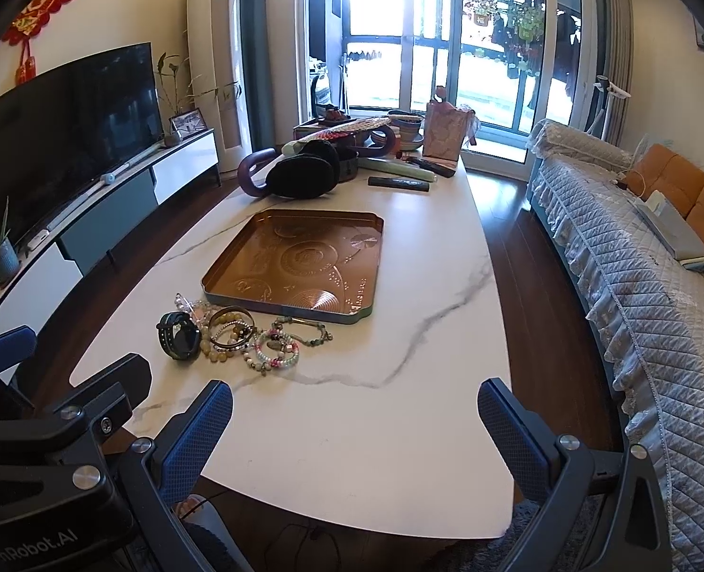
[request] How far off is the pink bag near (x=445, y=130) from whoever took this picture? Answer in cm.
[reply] 80cm
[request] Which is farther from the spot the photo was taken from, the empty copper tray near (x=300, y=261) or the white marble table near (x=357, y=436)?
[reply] The empty copper tray
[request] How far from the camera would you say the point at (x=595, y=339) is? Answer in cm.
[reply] 79cm
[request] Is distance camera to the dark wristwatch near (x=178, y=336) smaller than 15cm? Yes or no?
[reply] No
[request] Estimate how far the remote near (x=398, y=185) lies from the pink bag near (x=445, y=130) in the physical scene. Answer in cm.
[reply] 34cm
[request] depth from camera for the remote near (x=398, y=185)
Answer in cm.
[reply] 66cm
